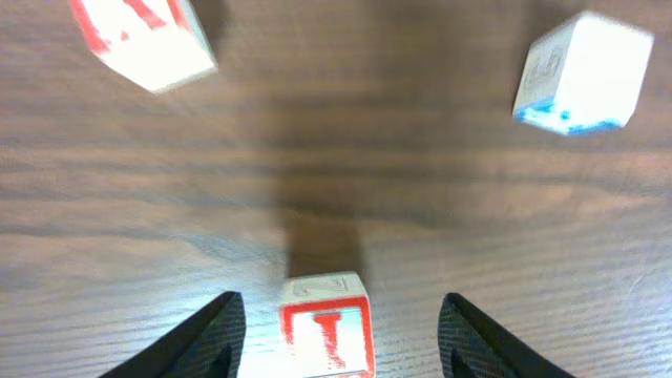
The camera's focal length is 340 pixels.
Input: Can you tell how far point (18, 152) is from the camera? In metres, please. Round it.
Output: It's roughly 0.13 metres from the lens.
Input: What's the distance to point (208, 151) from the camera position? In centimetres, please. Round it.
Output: Its depth is about 14 centimetres.
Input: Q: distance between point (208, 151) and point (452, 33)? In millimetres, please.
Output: I get 115 millimetres.
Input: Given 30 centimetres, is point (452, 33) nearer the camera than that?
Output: yes
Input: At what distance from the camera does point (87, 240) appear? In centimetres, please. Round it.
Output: Point (87, 240) sits about 14 centimetres away.
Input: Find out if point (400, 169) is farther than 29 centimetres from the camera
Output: no
